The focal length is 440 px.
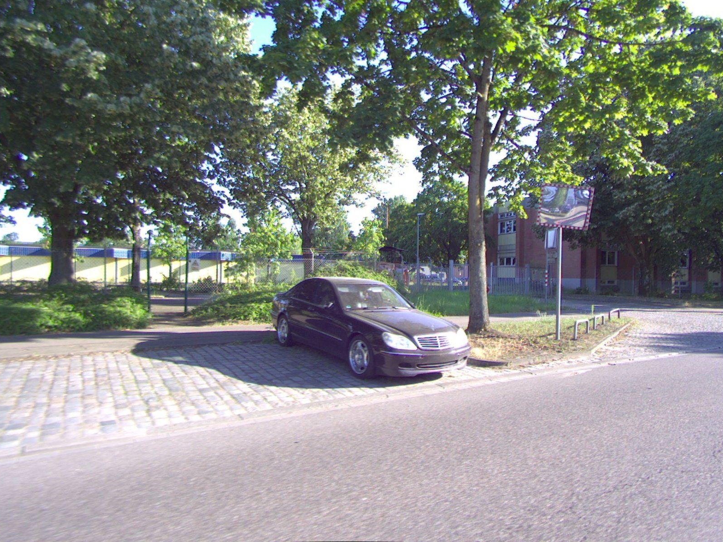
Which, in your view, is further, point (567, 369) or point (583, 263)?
point (583, 263)

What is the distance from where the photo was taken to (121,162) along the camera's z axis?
42.4ft

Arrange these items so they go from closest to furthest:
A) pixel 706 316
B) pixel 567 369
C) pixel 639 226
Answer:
pixel 567 369
pixel 706 316
pixel 639 226

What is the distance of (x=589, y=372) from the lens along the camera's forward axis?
7402 mm

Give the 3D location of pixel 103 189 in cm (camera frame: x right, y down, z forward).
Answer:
(-783, -240, 1333)

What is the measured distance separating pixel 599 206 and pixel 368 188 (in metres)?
20.1

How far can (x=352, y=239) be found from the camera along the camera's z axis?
42.4 metres

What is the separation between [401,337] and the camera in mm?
6641

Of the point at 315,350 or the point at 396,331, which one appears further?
the point at 315,350

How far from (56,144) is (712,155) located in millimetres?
27220

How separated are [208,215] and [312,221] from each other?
3948 millimetres

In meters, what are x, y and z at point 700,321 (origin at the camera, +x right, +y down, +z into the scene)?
(11.56, 1.67, 15.45)

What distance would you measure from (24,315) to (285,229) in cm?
3339

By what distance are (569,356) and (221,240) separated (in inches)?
397

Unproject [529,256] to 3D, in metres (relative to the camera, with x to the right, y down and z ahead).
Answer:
(15.05, -1.25, 40.22)

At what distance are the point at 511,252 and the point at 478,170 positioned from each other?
41787 mm

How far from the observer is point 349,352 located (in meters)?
7.02

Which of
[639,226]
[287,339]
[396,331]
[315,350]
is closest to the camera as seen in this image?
[396,331]

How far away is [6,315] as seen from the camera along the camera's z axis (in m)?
9.49

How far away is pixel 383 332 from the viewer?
6.66 m

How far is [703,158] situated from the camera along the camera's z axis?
22.5 metres

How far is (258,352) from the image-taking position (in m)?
8.25

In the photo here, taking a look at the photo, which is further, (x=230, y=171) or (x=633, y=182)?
(x=633, y=182)
